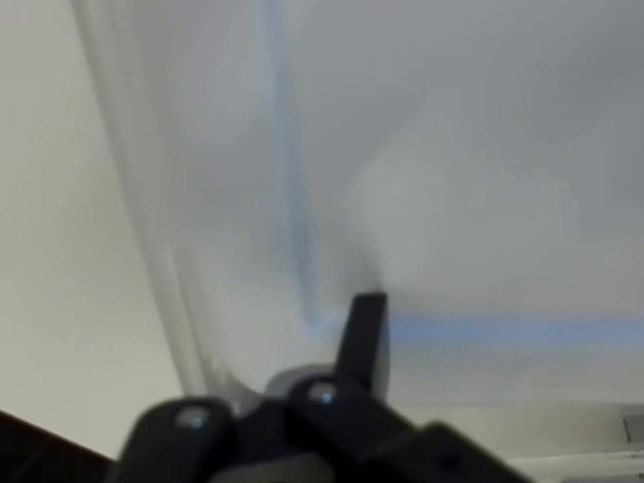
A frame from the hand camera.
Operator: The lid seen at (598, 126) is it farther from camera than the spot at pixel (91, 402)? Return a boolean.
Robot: False
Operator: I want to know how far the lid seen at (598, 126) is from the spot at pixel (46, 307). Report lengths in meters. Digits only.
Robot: 0.202
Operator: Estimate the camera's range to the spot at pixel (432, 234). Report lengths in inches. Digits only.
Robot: 6.4
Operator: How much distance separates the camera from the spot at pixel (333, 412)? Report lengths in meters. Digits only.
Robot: 0.110
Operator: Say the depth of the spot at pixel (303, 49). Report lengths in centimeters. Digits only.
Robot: 15.0
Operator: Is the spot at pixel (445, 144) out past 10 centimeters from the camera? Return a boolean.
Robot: True
